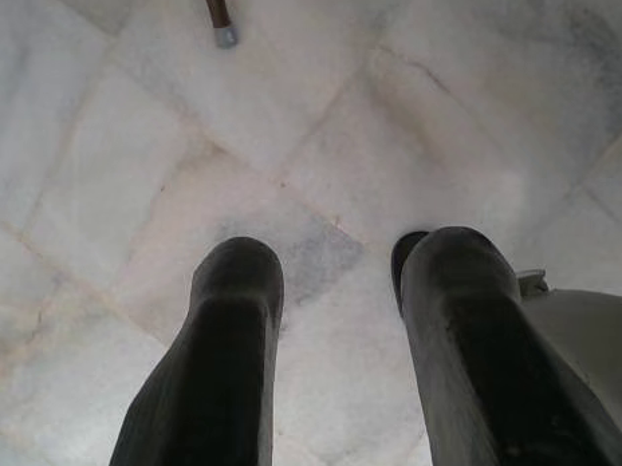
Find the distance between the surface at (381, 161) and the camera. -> About 62.1 cm.
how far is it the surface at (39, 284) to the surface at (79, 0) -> About 34.4 cm.
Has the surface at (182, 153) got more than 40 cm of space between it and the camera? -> Yes.
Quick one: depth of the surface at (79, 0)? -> About 65.9 cm.
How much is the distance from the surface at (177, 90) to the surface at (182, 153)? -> About 7.3 cm.
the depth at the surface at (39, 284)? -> About 68.0 cm.
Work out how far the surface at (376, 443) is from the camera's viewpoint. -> About 63.5 cm.
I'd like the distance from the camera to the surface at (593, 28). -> About 59.3 cm.
